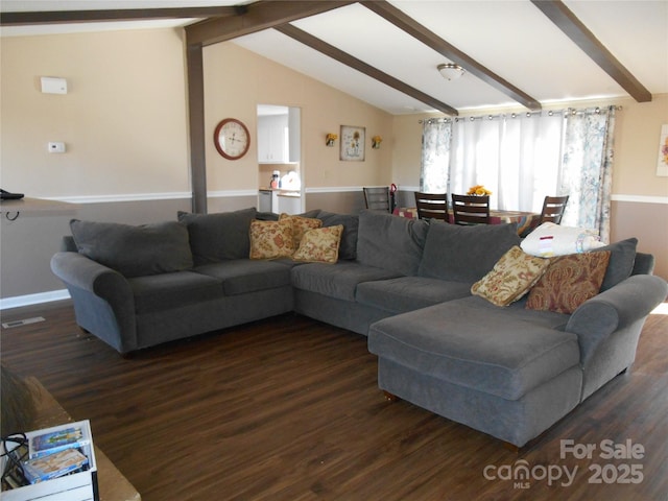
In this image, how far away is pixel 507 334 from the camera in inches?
101

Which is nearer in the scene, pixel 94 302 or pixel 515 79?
pixel 94 302

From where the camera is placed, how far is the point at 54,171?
496 cm

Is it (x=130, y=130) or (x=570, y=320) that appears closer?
(x=570, y=320)

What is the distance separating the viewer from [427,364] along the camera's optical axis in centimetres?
257

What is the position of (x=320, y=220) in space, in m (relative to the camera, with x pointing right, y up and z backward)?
(-0.12, 0.28, -4.93)

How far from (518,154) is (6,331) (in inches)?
241

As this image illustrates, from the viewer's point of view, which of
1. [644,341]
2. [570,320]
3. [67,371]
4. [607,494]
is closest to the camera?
[607,494]

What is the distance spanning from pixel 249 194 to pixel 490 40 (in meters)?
3.37

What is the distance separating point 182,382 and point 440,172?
5671 mm

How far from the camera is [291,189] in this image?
29.3ft

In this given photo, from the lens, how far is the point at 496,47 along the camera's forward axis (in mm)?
5152

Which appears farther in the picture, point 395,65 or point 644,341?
point 395,65

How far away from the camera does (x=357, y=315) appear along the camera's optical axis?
12.9 ft

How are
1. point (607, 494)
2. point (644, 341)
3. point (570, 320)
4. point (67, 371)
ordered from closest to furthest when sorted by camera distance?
point (607, 494), point (570, 320), point (67, 371), point (644, 341)

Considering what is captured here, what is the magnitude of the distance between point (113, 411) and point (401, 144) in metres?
6.70

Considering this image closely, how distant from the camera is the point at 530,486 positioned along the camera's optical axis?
2.21 metres

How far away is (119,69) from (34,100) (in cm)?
90

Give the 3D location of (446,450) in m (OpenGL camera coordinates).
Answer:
(0.54, -0.96, -2.46)

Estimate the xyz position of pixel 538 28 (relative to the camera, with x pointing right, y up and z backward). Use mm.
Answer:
(1821, 1979, -4590)

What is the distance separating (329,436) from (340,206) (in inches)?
223

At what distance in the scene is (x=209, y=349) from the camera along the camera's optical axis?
376 centimetres

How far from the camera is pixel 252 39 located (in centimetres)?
608
